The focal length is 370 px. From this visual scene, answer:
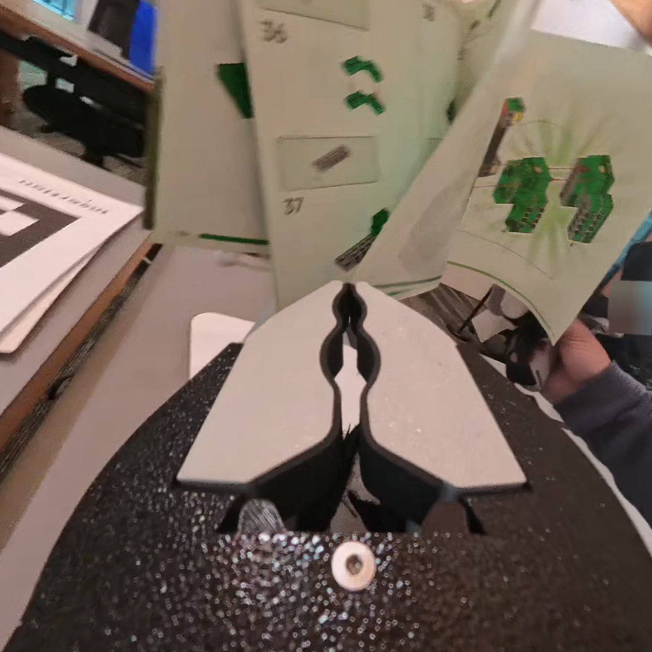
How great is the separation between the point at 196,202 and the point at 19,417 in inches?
6.04

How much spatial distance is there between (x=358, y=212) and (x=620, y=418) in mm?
329

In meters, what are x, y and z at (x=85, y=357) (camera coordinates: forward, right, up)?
(0.296, -0.182, -0.023)

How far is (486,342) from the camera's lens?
3.236 meters

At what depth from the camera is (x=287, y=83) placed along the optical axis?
0.479 feet

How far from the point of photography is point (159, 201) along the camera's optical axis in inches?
5.89

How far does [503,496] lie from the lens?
0.061 meters

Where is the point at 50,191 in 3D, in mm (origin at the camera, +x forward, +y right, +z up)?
(380, -271, 136)

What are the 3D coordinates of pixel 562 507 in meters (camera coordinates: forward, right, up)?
(0.059, 0.039, -0.030)

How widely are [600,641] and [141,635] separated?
0.054 m

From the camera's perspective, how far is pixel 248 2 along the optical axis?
13.0cm

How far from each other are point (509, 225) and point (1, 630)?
0.331 meters

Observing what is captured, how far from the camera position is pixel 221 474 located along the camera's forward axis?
67mm

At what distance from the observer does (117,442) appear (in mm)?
254

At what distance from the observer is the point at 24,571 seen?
0.606 ft

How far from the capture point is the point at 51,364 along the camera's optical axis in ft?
0.756
